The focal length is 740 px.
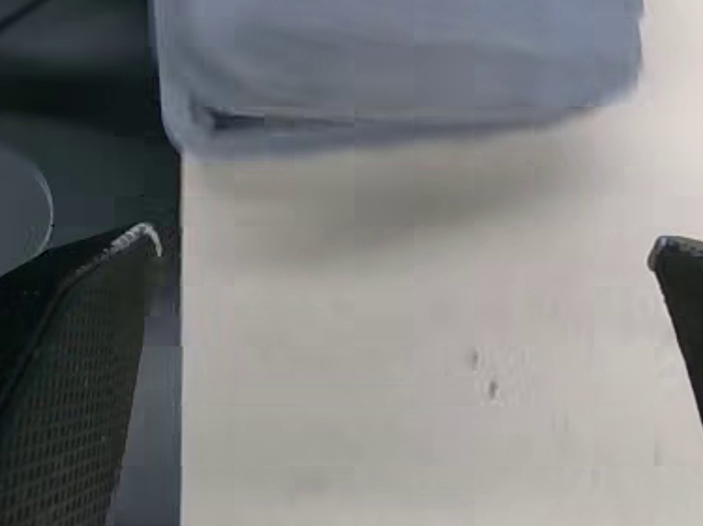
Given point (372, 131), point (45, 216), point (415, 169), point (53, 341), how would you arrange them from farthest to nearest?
point (45, 216), point (415, 169), point (372, 131), point (53, 341)

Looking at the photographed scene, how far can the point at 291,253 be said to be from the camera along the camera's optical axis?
22.8cm

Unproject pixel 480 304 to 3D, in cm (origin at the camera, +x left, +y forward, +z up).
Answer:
(-3.9, 22.6, -1.3)

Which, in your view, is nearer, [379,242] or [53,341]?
[53,341]

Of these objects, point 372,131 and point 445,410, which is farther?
point 445,410

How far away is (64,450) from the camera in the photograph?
0.071 meters

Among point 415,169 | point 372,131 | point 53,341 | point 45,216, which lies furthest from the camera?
point 45,216

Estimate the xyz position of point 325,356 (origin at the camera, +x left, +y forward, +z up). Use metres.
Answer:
(0.008, 0.229, -0.029)

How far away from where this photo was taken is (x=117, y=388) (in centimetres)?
8.6

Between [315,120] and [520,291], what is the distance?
82 mm

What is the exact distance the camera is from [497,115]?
0.199 m

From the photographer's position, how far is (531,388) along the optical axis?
22.4cm

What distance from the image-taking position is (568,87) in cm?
19.8

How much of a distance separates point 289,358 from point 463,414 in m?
0.056

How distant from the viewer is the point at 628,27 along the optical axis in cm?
20.0

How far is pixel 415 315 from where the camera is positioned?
0.745 ft

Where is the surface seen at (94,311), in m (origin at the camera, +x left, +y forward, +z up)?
(0.027, 0.078, -0.005)

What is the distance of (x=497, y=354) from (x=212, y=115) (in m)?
0.111

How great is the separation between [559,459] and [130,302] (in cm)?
16.7

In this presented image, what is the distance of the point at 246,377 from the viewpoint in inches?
9.05

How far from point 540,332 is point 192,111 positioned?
0.401ft

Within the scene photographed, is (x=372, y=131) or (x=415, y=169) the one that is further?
(x=415, y=169)
